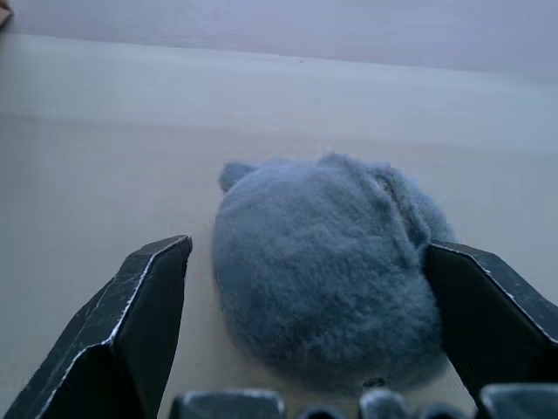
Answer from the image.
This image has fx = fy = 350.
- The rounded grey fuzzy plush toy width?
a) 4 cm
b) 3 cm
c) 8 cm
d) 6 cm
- d
